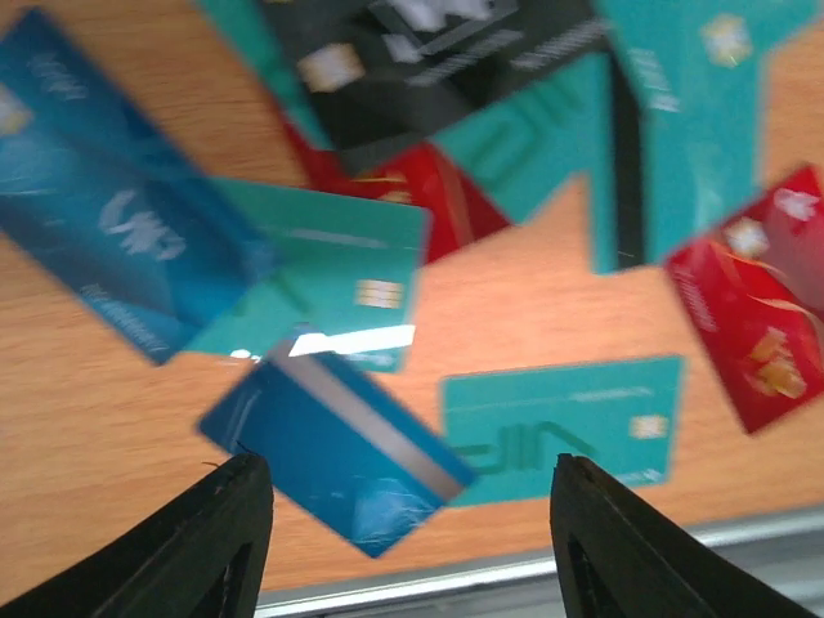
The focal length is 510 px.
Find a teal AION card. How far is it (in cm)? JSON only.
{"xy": [353, 250], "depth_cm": 14.9}
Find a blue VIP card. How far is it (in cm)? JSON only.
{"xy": [348, 453], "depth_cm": 17.3}
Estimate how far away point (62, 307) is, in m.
0.147
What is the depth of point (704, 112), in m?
0.144
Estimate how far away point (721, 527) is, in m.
0.200
